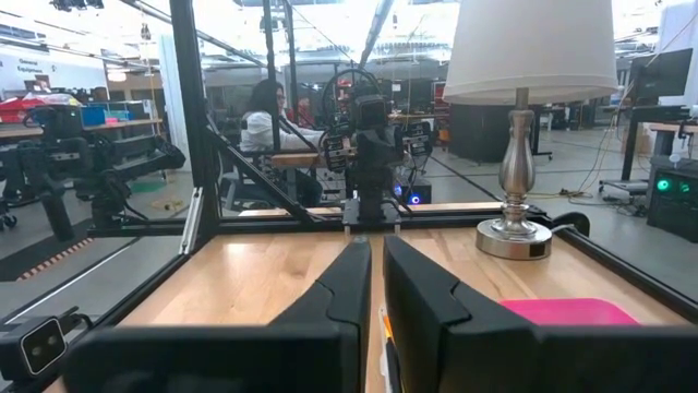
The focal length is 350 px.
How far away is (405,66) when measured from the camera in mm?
4359

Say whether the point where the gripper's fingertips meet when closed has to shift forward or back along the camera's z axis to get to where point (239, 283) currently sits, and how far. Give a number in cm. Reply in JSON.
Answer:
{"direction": "forward", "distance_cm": 45.3}

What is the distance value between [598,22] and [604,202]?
4.030 m

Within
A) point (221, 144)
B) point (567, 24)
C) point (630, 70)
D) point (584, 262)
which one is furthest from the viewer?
point (630, 70)

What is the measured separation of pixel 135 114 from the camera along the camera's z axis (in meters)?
4.454

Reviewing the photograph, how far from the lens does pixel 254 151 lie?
7.280 ft

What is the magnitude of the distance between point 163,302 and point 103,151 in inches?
20.10

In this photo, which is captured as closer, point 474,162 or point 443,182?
point 443,182

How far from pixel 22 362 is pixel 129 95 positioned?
213.57 inches

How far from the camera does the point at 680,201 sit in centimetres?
278.7

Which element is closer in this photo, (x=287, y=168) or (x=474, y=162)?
(x=287, y=168)

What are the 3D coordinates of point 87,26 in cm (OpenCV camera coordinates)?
(-331.6, -213.9, 444.6)

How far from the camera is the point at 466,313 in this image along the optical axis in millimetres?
62

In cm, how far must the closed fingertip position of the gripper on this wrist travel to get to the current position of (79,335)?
48.4

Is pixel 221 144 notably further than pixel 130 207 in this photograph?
No

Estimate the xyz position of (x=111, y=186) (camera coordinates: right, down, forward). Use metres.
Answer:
(-0.553, -0.022, 0.819)

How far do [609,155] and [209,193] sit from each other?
5.286m

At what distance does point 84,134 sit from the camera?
805 millimetres

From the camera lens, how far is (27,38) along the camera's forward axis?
4.067 metres

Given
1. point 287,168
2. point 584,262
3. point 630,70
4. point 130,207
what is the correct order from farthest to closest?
point 630,70
point 287,168
point 130,207
point 584,262

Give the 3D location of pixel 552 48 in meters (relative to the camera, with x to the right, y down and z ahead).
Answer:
(0.283, -0.204, 0.488)

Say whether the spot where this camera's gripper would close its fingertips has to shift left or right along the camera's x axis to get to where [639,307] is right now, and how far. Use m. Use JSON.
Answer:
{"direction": "right", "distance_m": 0.366}

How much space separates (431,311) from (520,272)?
1.846 feet

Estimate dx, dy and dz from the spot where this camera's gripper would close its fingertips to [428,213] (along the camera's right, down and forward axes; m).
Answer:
(0.170, 0.023, 0.701)

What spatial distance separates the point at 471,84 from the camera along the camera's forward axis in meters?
0.545

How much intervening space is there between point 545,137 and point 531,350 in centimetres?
641.8

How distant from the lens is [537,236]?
2.005ft
